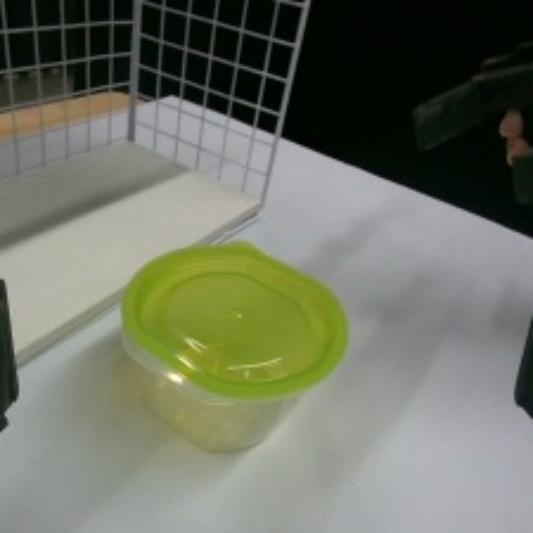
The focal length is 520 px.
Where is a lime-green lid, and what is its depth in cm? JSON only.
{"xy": [238, 320], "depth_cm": 24.5}
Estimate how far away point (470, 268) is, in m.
0.434
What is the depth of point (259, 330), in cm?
24.2
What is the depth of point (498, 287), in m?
0.418
